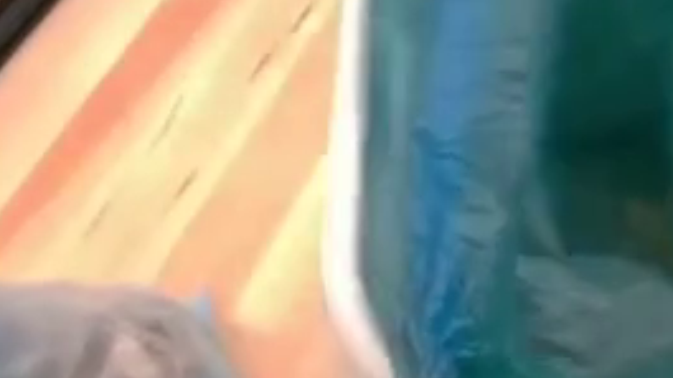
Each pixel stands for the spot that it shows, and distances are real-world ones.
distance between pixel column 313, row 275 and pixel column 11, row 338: 6 inches.
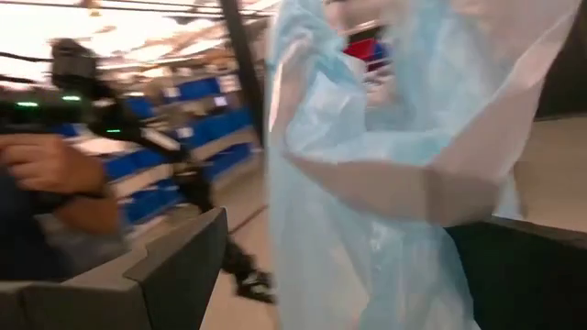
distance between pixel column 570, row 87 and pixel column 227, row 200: 175 inches.
